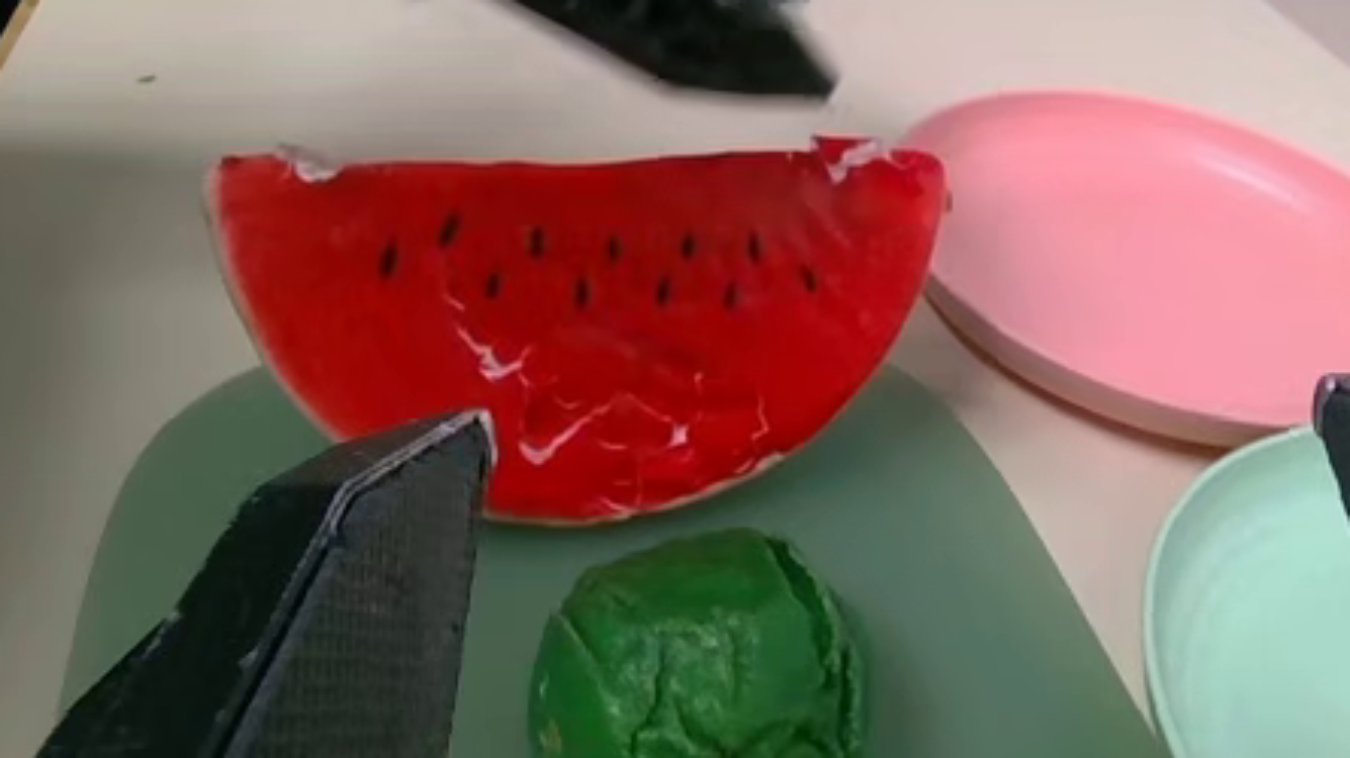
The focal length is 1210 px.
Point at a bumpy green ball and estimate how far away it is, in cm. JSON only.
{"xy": [699, 665], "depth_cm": 19.2}
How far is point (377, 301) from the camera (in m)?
0.239
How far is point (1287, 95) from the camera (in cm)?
55.7
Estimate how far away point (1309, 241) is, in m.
0.430
